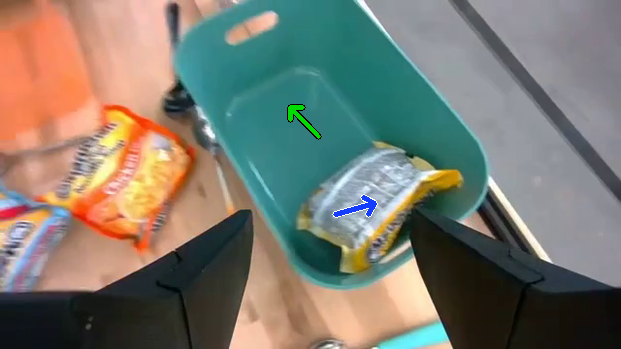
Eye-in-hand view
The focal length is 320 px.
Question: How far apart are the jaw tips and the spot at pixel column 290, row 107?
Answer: 31.2cm.

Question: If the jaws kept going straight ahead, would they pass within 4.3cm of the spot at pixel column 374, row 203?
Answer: No.

